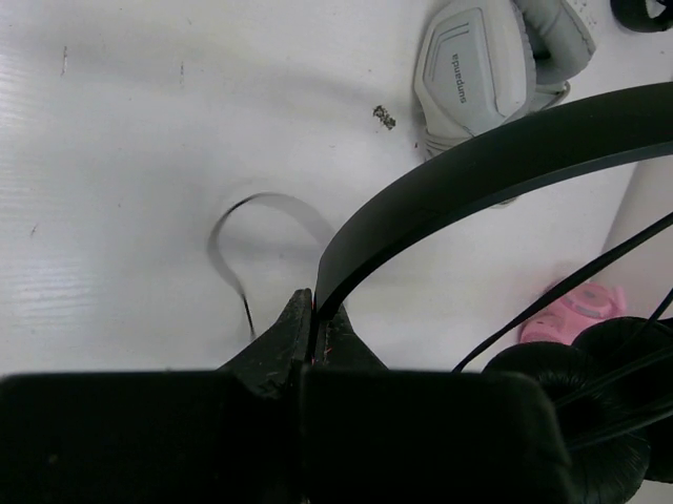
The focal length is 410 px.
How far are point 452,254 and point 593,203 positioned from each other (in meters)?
0.318

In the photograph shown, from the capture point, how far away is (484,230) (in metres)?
0.507

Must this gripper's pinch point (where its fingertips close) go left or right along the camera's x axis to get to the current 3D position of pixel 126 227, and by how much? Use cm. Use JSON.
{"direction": "left", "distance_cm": 13.7}

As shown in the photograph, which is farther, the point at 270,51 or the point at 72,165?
the point at 270,51

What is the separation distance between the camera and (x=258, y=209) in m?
0.329

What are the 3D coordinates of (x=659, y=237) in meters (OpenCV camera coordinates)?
(0.525, -0.029, 0.663)

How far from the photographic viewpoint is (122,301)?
0.970ft

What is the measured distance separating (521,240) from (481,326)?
0.131 meters

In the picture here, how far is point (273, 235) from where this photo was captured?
0.346 m

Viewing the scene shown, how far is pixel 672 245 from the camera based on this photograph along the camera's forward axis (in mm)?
650

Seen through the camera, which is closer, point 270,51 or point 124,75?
point 124,75

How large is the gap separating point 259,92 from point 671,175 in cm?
69.1

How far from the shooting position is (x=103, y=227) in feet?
0.890

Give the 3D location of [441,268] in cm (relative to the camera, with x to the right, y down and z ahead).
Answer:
(12.3, 1.5, 48.7)

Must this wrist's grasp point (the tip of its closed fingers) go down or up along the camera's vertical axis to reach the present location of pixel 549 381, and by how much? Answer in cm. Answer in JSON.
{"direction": "down", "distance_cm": 3.6}

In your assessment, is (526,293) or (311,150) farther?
(526,293)

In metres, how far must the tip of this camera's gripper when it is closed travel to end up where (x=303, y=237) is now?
0.217

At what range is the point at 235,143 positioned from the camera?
30.0 centimetres

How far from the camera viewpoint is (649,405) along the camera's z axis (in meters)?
0.159

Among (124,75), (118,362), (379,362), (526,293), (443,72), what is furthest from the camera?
(526,293)

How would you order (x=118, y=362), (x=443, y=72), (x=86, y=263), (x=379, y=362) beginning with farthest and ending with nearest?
(x=443, y=72), (x=118, y=362), (x=86, y=263), (x=379, y=362)

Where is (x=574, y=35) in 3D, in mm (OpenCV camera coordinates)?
(189, -176, 324)

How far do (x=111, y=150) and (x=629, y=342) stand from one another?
0.977ft

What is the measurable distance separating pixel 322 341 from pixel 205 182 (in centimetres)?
23.2

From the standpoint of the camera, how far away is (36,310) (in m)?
0.266

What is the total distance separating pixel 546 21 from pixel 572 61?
4.8cm

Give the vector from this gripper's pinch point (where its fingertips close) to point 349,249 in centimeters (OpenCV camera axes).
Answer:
(1.0, -1.8, -3.7)
